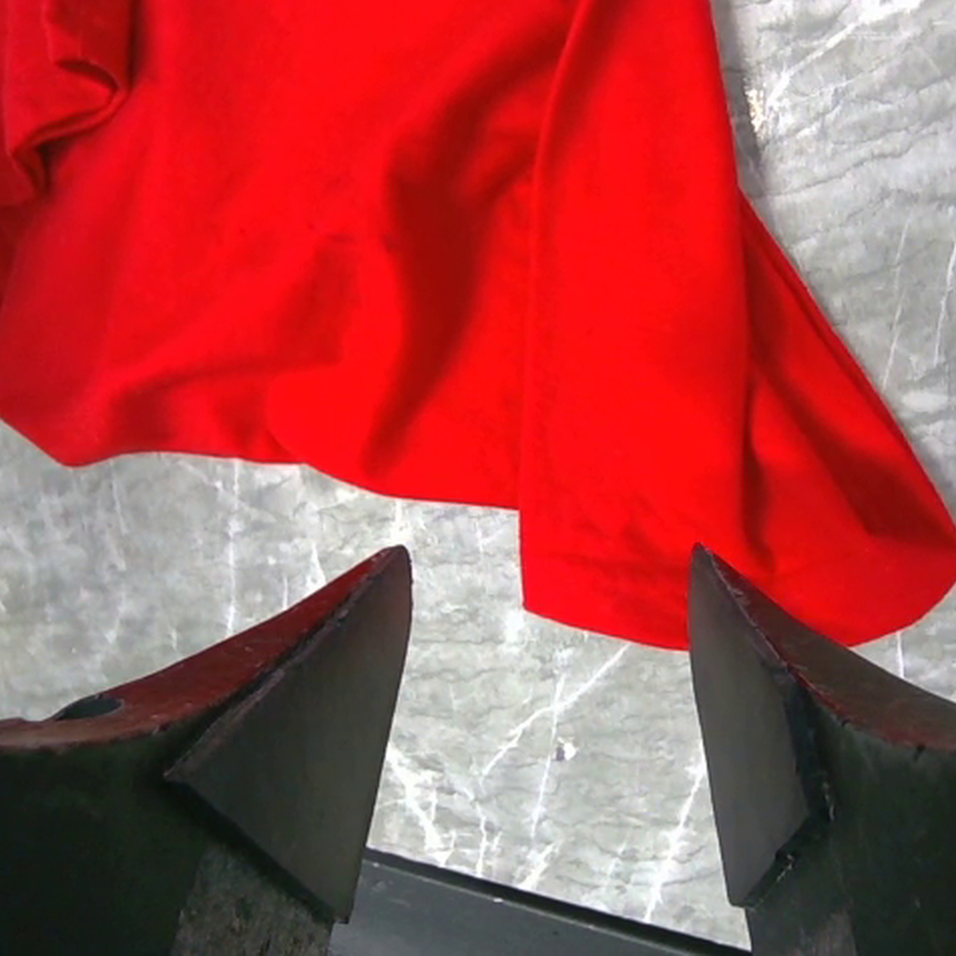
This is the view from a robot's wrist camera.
Looking down the gripper's axis, the fingertips are behind the red cloth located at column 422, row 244 by 10.1 cm.
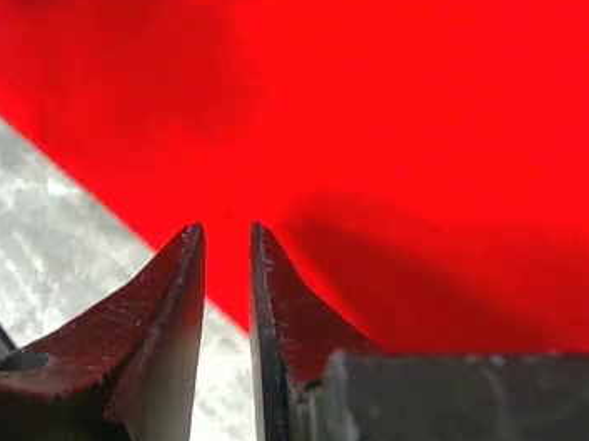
Looking down the gripper's axis, the fingertips are behind the red cloth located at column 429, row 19 by 3.0 cm.
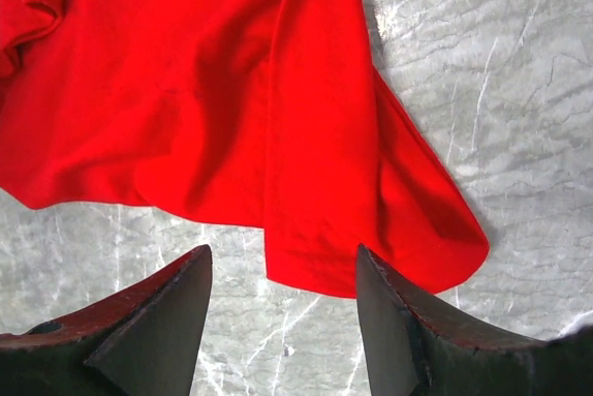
Looking down the gripper's axis, the fingertips are behind the red cloth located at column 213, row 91 by 10.2 cm.
